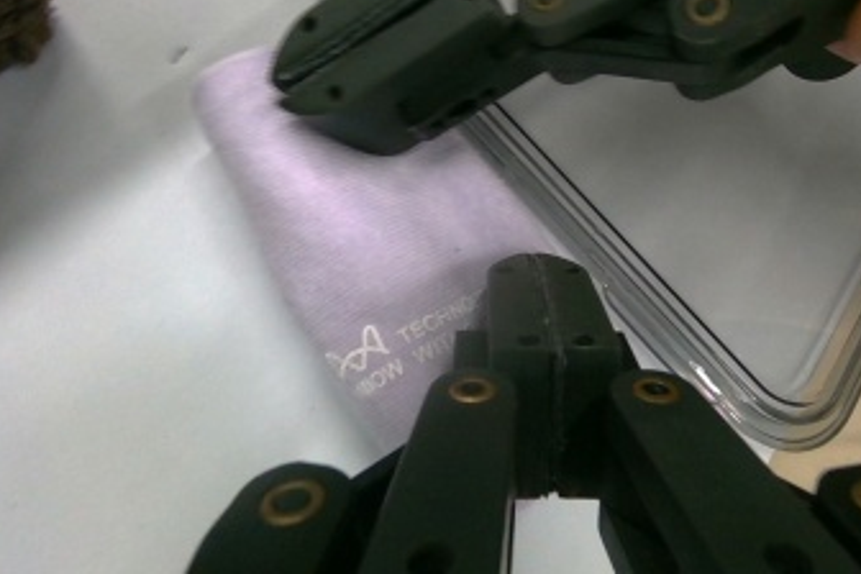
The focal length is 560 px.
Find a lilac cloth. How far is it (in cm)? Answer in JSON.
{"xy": [385, 231], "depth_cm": 9.2}
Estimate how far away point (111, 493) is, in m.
0.10
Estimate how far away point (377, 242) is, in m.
0.09
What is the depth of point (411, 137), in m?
0.09
